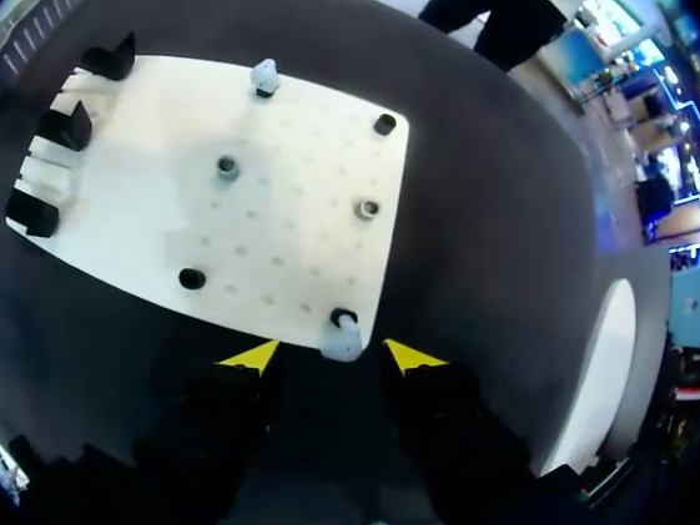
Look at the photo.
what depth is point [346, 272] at Its depth is about 14.3 cm.
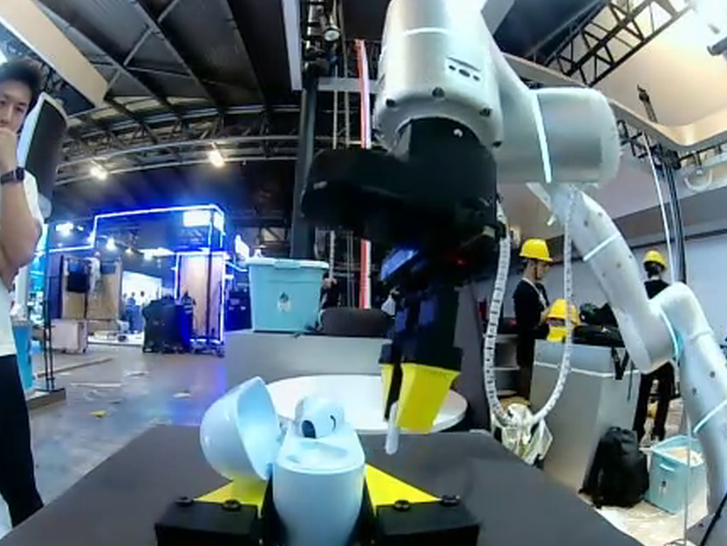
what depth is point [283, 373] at Its depth is about 135.2 cm.
